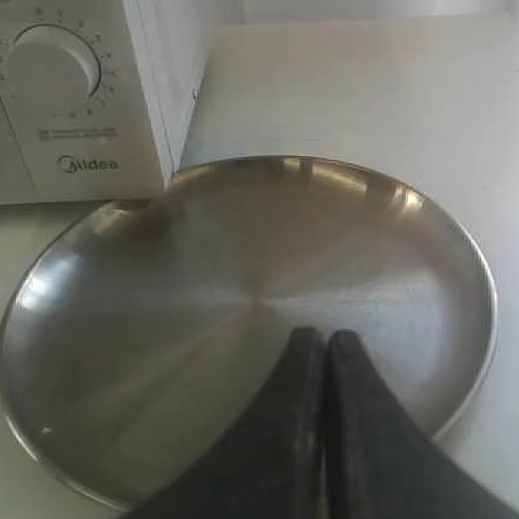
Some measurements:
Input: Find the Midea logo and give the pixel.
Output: x=89, y=165
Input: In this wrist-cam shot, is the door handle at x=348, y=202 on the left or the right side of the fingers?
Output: I'd need a view that shows the door handle, and this one doesn't.
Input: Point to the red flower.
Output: I can't tell, because I don't see any red flower.
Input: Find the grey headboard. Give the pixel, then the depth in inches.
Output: This photo doesn't show any grey headboard.
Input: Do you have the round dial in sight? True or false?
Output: true
